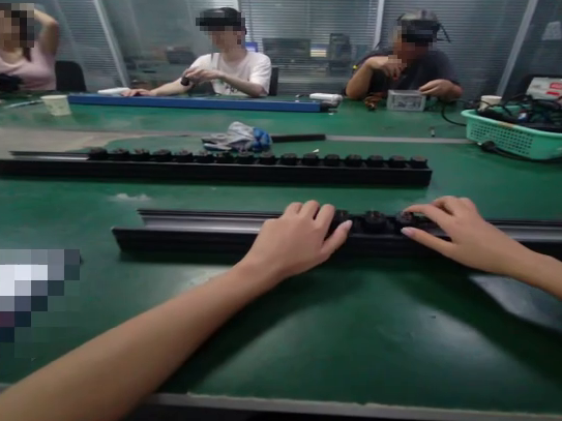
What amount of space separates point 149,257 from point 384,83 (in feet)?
4.975

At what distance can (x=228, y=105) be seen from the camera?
1365mm

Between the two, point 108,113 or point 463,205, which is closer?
point 463,205

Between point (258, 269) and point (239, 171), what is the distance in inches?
14.71

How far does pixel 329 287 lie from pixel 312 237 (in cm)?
7.5

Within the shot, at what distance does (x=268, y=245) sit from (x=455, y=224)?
8.06 inches

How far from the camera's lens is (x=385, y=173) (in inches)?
24.00

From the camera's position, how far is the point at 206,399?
0.912 ft

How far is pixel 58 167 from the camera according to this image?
2.336 ft

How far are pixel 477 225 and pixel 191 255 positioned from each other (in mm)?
351

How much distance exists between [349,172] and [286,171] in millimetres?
126

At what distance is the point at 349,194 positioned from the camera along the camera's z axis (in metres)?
0.583

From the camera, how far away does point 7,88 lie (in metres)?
1.814

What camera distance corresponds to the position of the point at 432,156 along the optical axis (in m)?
0.758

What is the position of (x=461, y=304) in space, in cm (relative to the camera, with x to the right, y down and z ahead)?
(18.9, 12.9, 32.9)

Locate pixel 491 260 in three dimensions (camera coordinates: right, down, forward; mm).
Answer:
(207, 66, 301)

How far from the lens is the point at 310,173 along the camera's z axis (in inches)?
25.07

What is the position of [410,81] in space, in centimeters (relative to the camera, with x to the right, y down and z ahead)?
(67.9, -89.6, 152.5)

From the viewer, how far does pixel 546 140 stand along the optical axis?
66.6 cm
